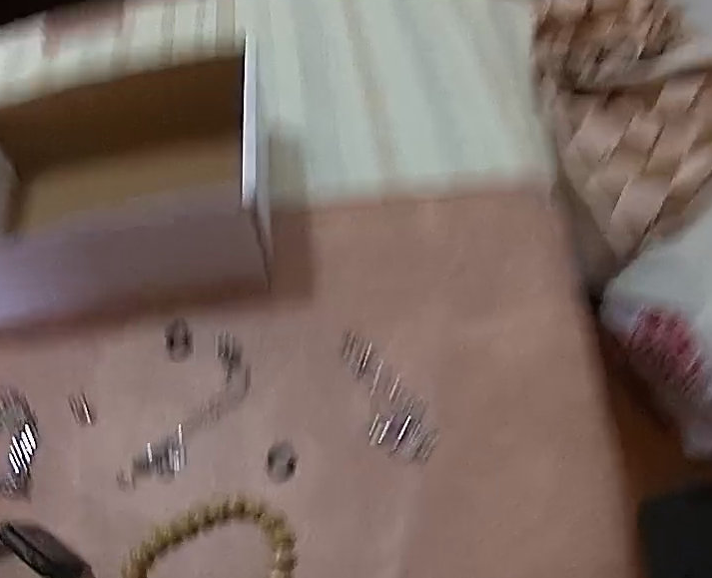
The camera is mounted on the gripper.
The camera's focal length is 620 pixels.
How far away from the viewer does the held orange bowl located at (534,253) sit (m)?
held orange bowl not visible

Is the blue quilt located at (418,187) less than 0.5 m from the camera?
not in frame

